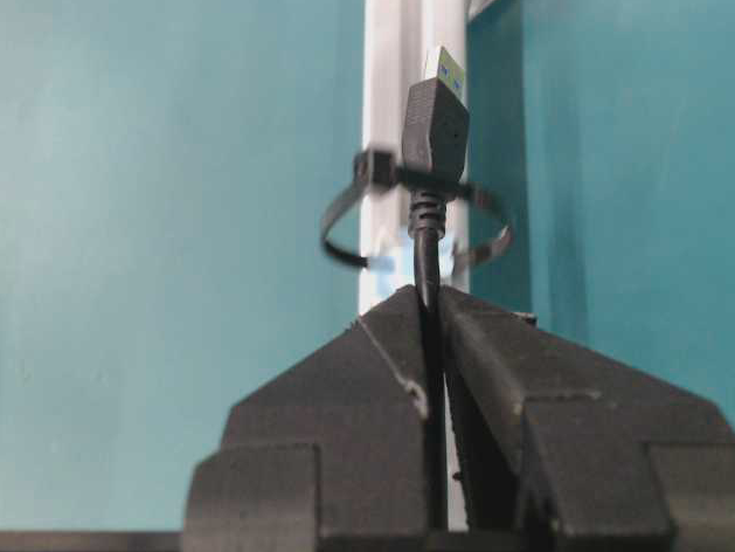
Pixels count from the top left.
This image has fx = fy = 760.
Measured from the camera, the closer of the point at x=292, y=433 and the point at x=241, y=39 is the point at x=292, y=433.
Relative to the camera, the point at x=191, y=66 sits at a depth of 25 cm.
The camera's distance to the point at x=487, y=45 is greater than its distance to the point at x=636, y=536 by 19 cm.
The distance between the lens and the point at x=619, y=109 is 24 cm.
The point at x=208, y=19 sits 26 cm from the camera.
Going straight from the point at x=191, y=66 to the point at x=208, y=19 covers 2 cm.
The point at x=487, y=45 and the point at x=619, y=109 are 5 cm apart.
